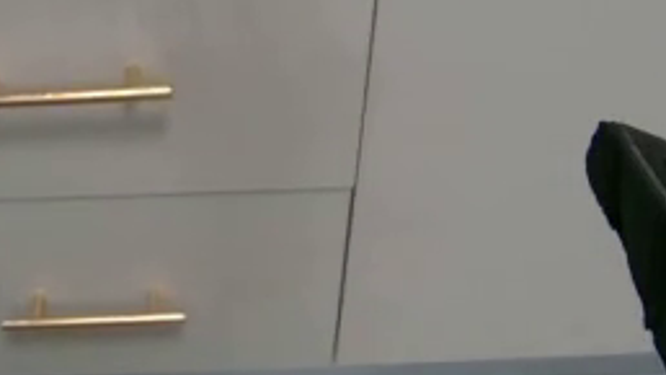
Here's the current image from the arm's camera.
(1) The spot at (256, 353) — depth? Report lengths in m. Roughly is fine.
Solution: 0.84
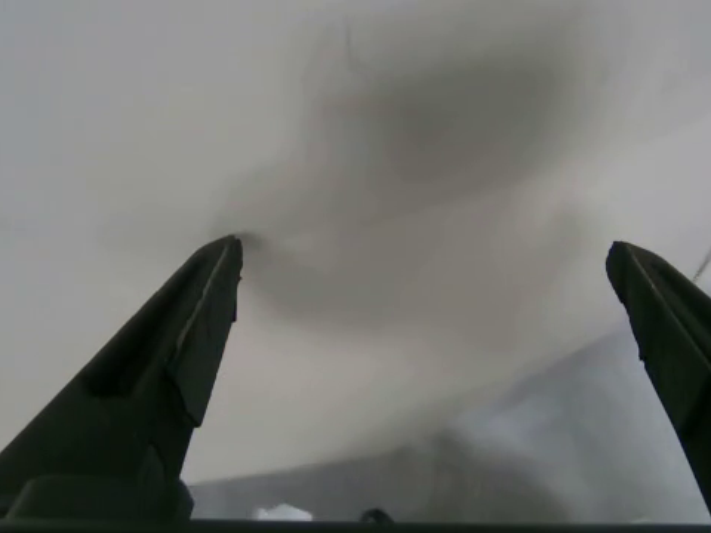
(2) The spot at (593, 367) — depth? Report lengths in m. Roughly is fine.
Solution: 0.64
